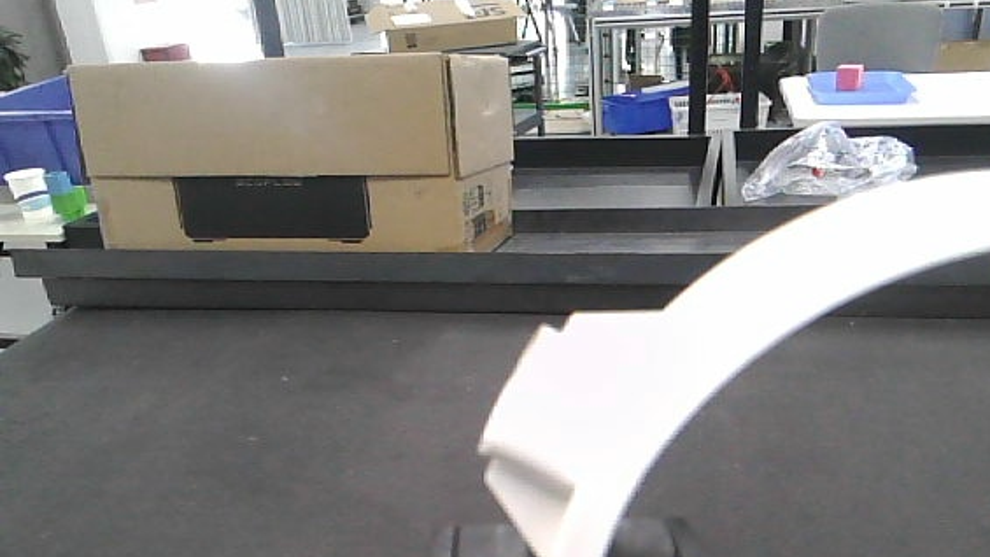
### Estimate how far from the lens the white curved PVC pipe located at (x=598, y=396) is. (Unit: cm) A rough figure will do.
About 10 cm.

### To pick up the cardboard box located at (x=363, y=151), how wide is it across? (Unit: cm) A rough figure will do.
Probably around 22 cm.

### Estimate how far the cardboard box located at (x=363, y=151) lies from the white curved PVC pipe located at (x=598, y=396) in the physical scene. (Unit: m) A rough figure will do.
~0.94 m

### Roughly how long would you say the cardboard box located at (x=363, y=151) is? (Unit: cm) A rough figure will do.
Probably 51 cm.

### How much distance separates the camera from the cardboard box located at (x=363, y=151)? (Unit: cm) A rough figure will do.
Roughly 99 cm from the viewpoint.

